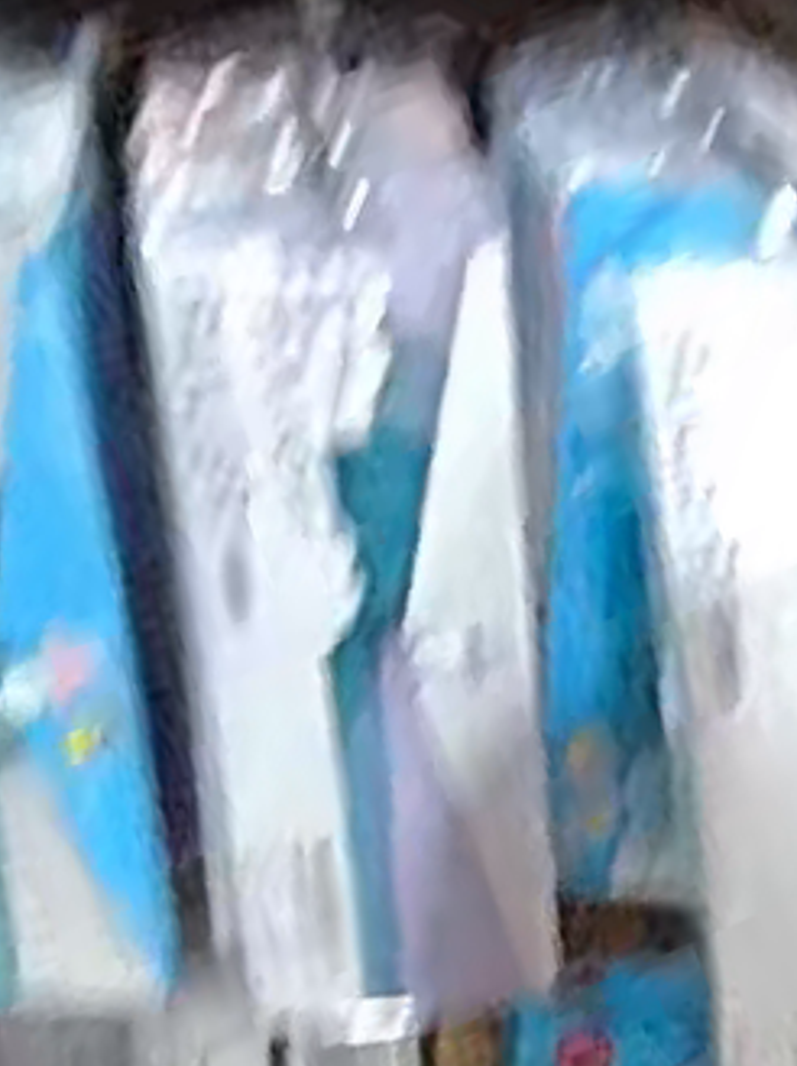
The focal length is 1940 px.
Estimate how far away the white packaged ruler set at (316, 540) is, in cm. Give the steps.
Edges: (298, 54), (378, 1039)
Physical span ≈ 23.6 cm
Apparent span = √((378 − 298)² + (1039 − 54)²) = 988 px
Depth = focal length × physical span / apparent span = 1940 × 23.6 / 988 = 46.3 cm
